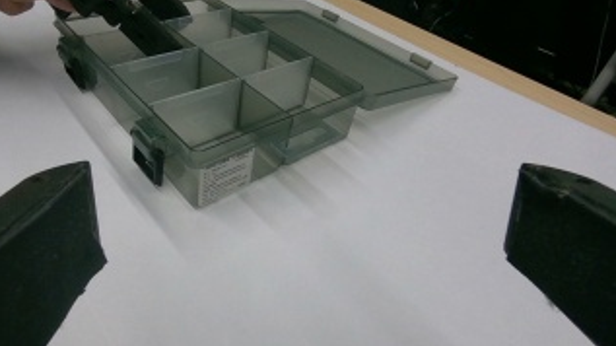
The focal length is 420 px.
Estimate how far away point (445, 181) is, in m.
0.271
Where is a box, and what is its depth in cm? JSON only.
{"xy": [230, 105], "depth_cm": 26.8}
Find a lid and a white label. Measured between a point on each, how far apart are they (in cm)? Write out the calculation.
Lid: at (395, 72), depth ≈ 37.5 cm
White label: at (228, 175), depth ≈ 22.7 cm
Offset across the image ≈ 15.8 cm
Depth offset = 37.5 - 22.7 = 14.8 cm
Total distance = √(offset across the image² + depth offset²) = √(15.8² + 14.8²) = 21.6 cm
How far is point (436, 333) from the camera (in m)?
0.189
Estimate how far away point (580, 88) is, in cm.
162.7
